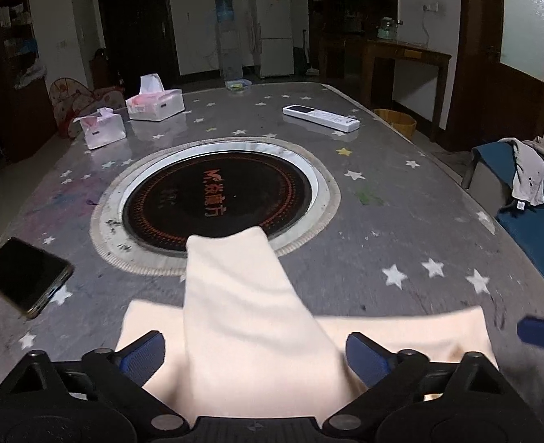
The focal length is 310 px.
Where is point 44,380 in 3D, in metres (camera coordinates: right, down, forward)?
(-0.067, 0.044, 0.061)

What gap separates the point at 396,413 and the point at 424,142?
8.518 ft

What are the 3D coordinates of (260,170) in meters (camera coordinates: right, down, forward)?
(-0.015, -0.071, 0.419)

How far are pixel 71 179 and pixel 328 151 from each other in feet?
1.422

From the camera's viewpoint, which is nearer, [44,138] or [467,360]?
[467,360]

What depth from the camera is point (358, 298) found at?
23.6 centimetres

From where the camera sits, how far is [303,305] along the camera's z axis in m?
0.233

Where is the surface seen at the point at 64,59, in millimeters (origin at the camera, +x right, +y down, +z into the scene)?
(-2543, -2169, 2794)

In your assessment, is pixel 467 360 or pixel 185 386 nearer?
pixel 467 360

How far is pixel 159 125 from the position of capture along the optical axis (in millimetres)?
608

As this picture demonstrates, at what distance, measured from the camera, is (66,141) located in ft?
8.935

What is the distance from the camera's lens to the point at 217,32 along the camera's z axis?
12.810ft

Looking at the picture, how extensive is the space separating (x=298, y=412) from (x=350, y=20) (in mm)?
4695

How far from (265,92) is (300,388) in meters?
0.761

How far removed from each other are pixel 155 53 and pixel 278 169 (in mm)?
4570

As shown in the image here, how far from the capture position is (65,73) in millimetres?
2888

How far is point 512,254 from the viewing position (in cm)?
27.3

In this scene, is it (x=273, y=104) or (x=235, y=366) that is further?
(x=273, y=104)

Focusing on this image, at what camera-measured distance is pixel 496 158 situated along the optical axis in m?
0.873

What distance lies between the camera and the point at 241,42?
3.995 meters

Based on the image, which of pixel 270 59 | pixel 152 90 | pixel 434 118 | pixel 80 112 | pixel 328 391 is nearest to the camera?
pixel 328 391

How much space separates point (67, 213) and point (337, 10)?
15.036 ft

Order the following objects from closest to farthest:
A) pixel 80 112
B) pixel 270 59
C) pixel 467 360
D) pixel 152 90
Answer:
pixel 467 360 < pixel 152 90 < pixel 80 112 < pixel 270 59
